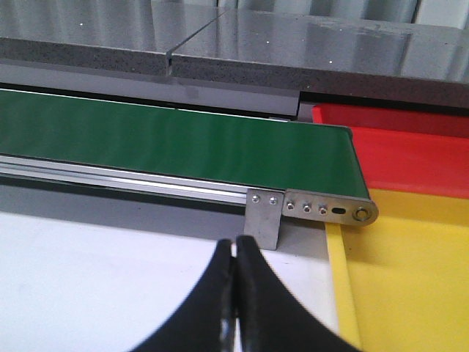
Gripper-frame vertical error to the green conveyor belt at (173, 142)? Down by 4 cm.
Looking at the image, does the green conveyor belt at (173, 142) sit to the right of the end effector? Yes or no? No.
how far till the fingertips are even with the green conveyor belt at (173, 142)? About 27 cm.
